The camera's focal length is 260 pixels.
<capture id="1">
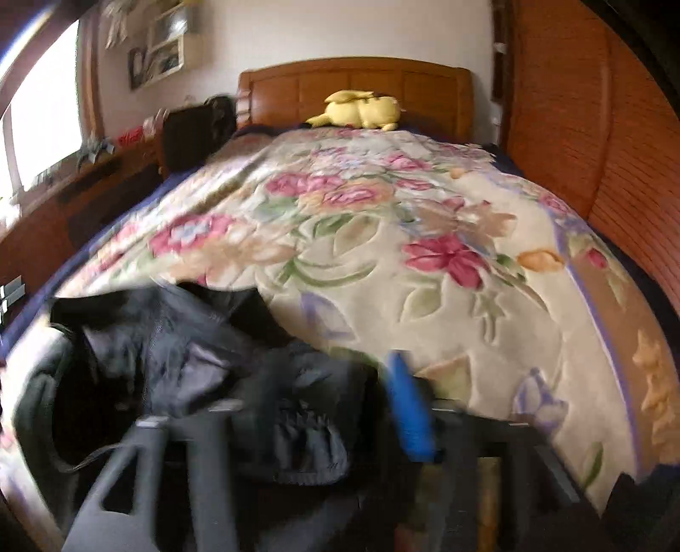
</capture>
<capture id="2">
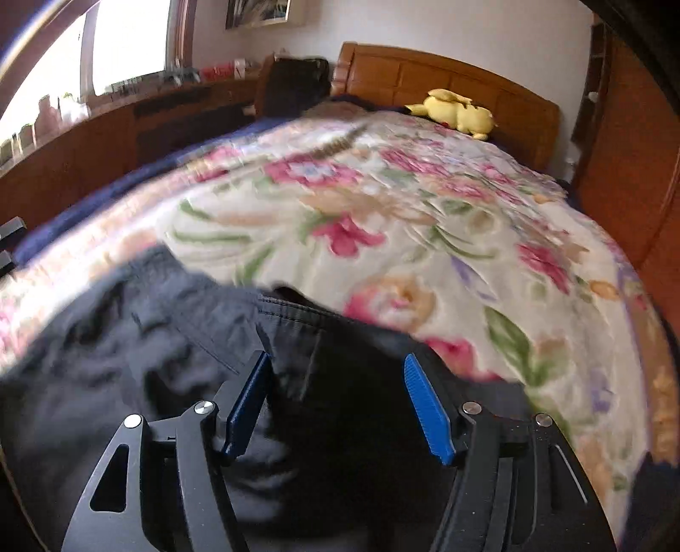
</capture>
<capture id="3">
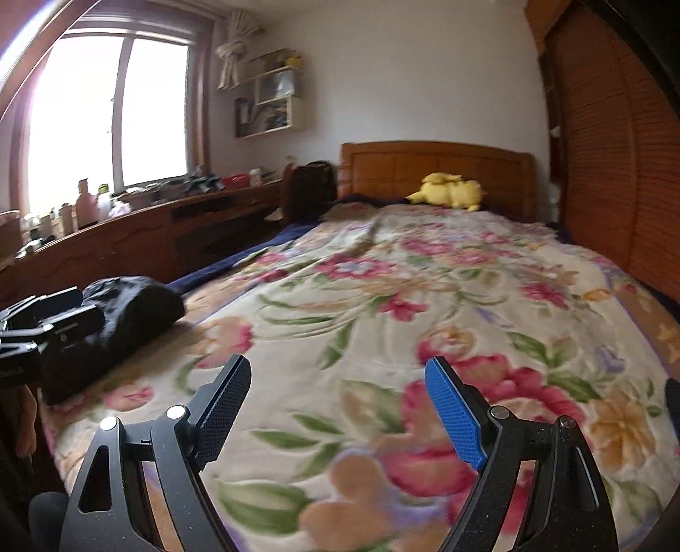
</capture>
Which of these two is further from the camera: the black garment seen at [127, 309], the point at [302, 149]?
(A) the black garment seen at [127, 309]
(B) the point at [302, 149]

(B)

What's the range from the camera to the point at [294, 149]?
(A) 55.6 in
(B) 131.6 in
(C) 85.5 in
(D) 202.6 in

(C)

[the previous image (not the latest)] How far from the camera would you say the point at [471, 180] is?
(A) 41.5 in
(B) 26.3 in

(B)

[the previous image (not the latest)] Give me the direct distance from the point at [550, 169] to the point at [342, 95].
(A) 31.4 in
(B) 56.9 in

(B)

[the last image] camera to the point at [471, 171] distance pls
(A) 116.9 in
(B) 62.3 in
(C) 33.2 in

(B)

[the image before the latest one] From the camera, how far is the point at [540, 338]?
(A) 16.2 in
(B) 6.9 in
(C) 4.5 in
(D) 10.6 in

(D)

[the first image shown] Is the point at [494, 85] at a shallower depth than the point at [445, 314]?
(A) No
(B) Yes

(A)

